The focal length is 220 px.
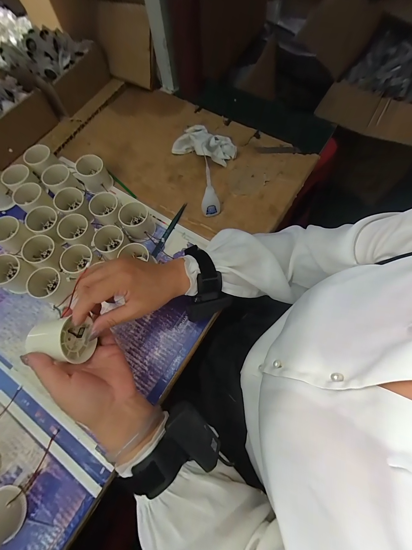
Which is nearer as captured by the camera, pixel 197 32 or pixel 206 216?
pixel 206 216

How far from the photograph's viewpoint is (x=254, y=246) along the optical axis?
327 mm

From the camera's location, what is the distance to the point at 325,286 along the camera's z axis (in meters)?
0.254

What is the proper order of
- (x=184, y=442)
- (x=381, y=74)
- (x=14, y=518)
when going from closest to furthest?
(x=184, y=442) < (x=14, y=518) < (x=381, y=74)

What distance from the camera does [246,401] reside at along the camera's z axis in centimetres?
32.4

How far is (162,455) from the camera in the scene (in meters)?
0.235

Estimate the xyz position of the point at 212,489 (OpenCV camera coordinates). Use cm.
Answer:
(0.7, 22.7, 23.5)

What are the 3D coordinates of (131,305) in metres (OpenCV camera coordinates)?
(-0.089, 0.036, 0.264)

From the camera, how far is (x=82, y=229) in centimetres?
39.8

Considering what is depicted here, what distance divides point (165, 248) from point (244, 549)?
38.9cm

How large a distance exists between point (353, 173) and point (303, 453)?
4.497ft

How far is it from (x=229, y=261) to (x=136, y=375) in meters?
0.224

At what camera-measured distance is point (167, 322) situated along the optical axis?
1.199 feet

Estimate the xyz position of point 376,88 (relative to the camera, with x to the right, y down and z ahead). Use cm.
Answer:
(82.1, -89.5, 106.8)

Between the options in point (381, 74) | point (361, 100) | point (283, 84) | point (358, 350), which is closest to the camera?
point (358, 350)

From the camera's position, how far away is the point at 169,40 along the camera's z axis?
49.0cm

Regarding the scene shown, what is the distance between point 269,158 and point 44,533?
70.4 centimetres

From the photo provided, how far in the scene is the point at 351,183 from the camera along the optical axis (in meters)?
1.205

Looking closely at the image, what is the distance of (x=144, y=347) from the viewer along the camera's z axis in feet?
1.166

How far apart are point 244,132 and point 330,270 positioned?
0.402 meters

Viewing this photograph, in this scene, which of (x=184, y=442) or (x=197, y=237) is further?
(x=197, y=237)

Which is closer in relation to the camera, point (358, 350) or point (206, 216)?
point (358, 350)

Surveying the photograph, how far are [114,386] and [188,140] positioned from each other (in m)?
0.464
